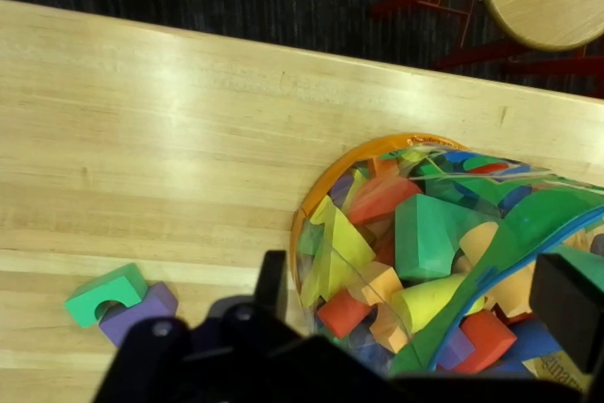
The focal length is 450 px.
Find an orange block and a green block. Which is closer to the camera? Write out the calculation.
Orange block: at (343, 312), depth ≈ 44.2 cm
Green block: at (121, 286), depth ≈ 50.3 cm
Comparison: 44.2 < 50.3
Closer to the camera: orange block
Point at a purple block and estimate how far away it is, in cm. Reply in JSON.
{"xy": [159, 303], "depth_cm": 51.4}
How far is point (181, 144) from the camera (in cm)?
50.4
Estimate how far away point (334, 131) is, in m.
0.528
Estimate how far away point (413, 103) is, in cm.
53.2
